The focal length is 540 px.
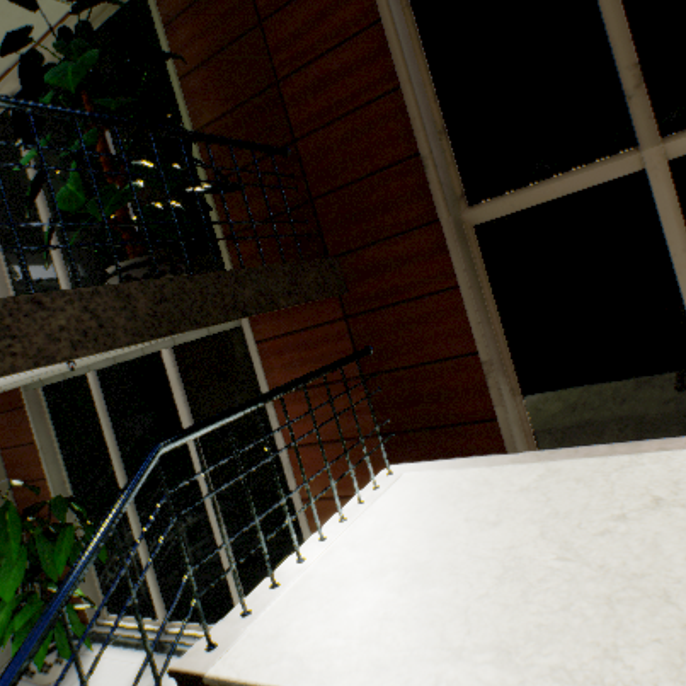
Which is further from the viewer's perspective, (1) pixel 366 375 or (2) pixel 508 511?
(1) pixel 366 375

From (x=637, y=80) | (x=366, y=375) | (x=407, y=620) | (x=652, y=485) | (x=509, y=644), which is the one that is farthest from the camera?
(x=366, y=375)

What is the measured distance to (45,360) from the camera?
2157mm

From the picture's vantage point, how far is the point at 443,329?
409cm

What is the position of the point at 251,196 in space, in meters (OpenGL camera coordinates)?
(-0.81, 1.29, -4.68)

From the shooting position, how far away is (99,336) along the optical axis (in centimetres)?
239

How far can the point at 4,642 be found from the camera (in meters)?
5.61

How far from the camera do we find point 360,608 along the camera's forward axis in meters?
2.55

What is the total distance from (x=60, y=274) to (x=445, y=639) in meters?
5.98

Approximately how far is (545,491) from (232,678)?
1.96 metres

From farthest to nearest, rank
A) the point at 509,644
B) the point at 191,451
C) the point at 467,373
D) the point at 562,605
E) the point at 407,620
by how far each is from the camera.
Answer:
1. the point at 191,451
2. the point at 467,373
3. the point at 407,620
4. the point at 562,605
5. the point at 509,644

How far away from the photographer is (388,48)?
12.7 ft

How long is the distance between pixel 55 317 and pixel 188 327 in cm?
73

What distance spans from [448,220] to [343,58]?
149 cm

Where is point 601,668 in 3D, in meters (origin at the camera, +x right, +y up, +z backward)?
(0.82, -1.04, -1.84)

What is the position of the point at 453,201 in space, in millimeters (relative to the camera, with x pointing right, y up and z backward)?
(793, 1037, -3965)

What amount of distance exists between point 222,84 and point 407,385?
3.03m

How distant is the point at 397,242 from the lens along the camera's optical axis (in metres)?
4.12

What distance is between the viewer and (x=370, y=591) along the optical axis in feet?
8.77

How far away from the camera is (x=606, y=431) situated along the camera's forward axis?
3866 millimetres

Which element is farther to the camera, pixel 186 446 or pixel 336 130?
pixel 186 446

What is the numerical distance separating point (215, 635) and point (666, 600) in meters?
1.93

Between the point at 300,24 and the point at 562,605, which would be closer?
the point at 562,605
